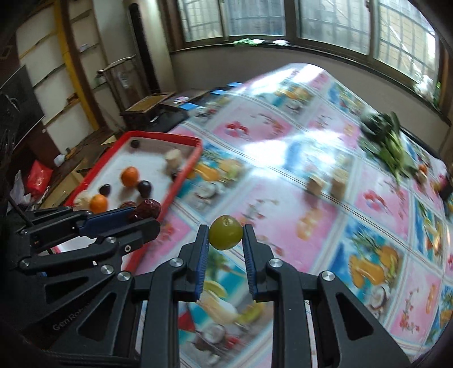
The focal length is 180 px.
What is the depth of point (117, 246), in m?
0.09
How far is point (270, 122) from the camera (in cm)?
34.1
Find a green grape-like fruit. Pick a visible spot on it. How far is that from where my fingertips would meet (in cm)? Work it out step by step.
Where the fingertips would meet: at (225, 234), depth ≈ 12.9 cm
Green grape-like fruit: at (225, 236), depth ≈ 11.1 cm
Forward = object depth − fingertip depth = 11.1 − 12.9 = -1.8 cm
Right of the fingertips ≈ 0.0 cm
Down from the fingertips ≈ -0.4 cm
Straight-line distance = √(forward² + right² + down²) = √((-1.8)² + 0.0² + (-0.4)²) = 1.8 cm
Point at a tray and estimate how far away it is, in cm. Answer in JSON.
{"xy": [186, 172], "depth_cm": 26.0}
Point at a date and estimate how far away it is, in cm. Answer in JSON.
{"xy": [149, 208], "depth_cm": 13.2}
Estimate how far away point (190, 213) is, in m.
0.24
